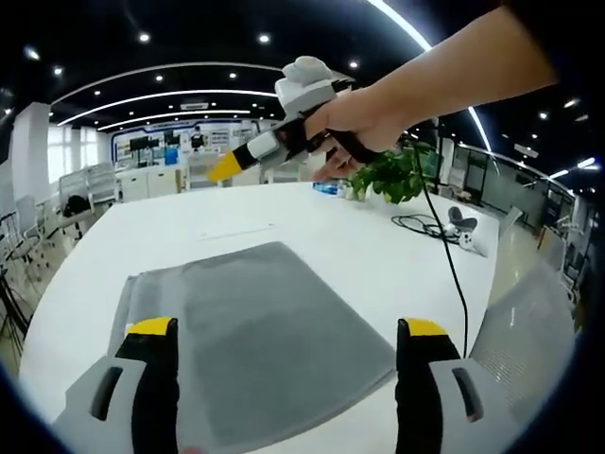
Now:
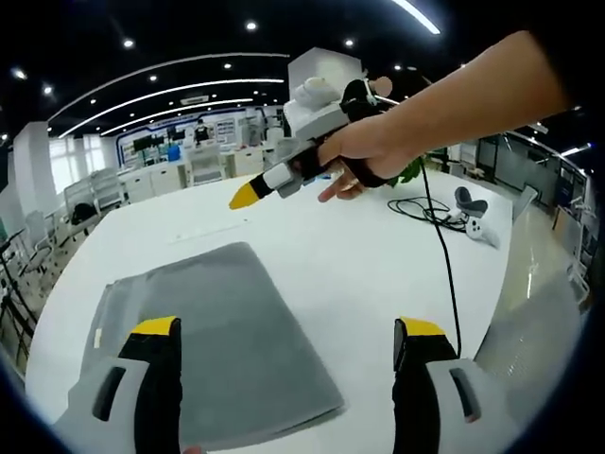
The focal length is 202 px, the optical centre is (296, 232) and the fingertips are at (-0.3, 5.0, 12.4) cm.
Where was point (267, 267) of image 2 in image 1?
[310, 264]
